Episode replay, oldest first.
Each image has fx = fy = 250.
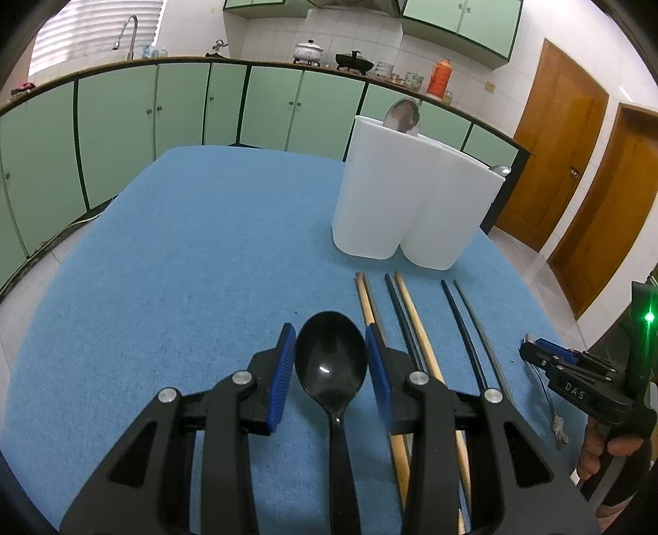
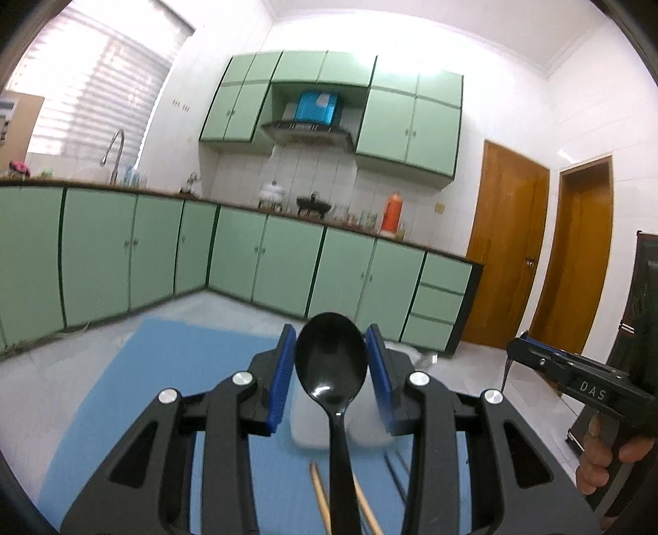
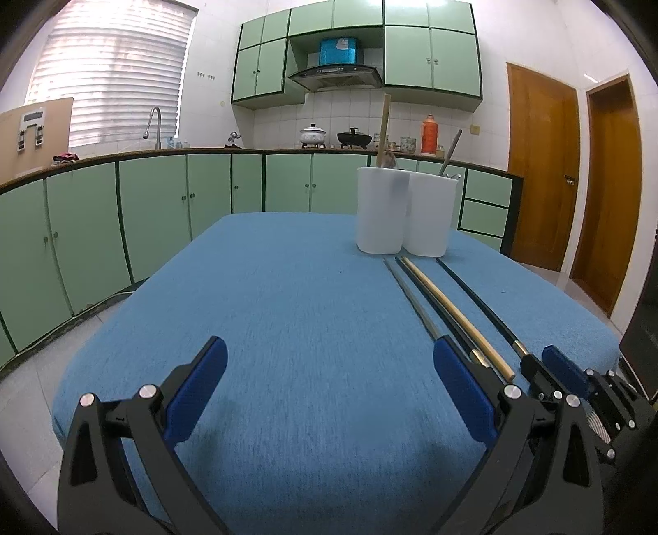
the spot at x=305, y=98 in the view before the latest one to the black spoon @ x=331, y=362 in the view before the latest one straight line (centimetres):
245.3
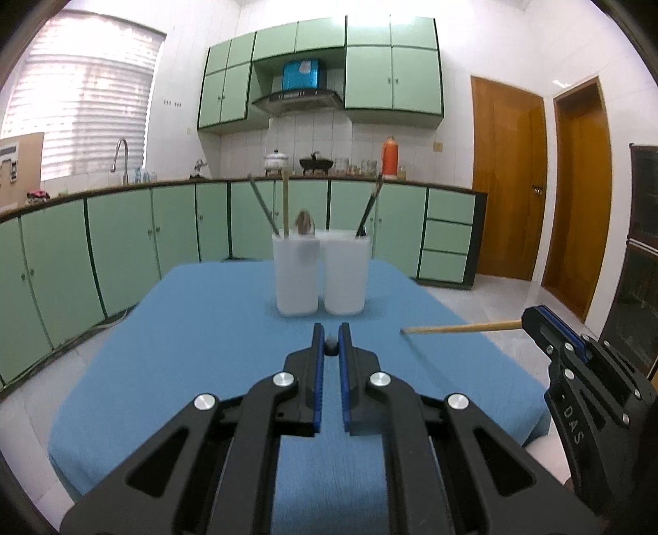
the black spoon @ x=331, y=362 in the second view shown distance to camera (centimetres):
11.0
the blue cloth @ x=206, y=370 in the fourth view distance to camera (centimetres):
25.0
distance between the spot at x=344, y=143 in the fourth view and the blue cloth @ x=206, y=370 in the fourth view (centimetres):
241.2
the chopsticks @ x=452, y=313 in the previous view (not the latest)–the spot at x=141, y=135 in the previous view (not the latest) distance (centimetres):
214.6
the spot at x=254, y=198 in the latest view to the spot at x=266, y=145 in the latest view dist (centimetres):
81.5
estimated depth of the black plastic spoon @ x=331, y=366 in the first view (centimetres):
10.7
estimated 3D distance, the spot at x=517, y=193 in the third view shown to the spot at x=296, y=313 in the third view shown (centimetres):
194.8
